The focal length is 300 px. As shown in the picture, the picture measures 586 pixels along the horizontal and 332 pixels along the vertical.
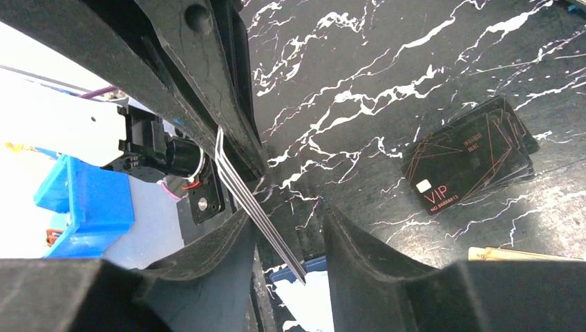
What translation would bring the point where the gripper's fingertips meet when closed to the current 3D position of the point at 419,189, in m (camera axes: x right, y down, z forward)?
(0.118, 0.000, 0.126)

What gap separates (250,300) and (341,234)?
34.6cm

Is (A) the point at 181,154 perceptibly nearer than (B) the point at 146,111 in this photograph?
No

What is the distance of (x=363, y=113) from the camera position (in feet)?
1.074

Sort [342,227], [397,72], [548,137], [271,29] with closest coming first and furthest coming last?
1. [342,227]
2. [548,137]
3. [397,72]
4. [271,29]

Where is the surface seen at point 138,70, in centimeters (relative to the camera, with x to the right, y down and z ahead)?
(-5.1, -3.2, 9.8)

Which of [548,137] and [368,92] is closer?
[548,137]

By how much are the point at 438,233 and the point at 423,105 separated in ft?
0.399

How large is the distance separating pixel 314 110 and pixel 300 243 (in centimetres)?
16.2

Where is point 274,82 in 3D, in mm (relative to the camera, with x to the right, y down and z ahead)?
(-26, -119, 414)

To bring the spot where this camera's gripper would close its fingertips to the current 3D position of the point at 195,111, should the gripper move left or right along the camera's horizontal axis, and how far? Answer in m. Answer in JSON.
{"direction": "left", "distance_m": 0.036}

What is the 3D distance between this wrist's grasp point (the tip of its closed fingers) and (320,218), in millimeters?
201

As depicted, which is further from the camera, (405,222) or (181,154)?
(181,154)

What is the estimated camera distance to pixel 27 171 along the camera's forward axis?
0.796m

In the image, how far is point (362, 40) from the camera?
1.113 ft

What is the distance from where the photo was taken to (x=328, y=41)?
36.7 cm

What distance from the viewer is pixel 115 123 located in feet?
1.159

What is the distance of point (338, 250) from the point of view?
96 mm

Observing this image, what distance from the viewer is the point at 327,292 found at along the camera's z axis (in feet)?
0.946

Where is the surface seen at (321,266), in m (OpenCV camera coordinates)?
(0.027, 0.092, 0.284)

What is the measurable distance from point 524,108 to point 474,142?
0.148 ft

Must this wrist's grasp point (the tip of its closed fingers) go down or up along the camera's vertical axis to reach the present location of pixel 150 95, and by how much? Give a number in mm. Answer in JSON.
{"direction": "up", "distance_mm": 45}

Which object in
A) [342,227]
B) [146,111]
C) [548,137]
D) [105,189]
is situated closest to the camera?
[342,227]

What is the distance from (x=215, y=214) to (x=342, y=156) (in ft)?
0.740

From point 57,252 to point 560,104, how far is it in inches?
30.75

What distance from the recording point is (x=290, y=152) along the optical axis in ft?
1.253

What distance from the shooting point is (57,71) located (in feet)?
1.959
